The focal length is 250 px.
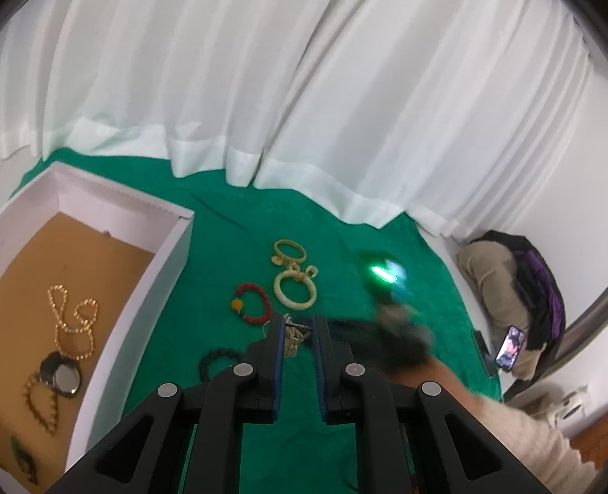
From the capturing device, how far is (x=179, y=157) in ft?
1.644

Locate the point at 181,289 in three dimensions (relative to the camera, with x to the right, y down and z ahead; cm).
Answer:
(-18.6, 6.3, 34.3)

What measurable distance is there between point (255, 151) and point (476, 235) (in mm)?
1175

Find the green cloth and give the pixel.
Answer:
(379, 241)

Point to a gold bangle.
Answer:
[289,252]

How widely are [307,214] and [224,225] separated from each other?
0.220 meters

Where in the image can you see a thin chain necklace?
[291, 342]

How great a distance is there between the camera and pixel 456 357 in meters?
0.483

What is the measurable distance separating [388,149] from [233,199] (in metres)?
0.401

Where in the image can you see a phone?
(510,348)

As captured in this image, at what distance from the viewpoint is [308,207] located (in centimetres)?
64.0

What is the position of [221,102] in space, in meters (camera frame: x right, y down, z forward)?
(-0.184, -0.332, 0.478)

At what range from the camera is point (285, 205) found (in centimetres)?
61.5

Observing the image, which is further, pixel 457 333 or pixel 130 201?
pixel 457 333

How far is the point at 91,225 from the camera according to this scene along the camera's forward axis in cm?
32.2

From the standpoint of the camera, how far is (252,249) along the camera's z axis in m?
0.470

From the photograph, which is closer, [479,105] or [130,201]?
[130,201]

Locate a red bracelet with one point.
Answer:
(252, 303)

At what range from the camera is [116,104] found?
1.287ft

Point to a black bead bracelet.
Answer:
[215,356]

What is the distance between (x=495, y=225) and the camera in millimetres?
1068

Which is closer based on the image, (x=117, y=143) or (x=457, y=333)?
(x=117, y=143)

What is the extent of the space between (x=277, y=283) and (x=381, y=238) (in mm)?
416
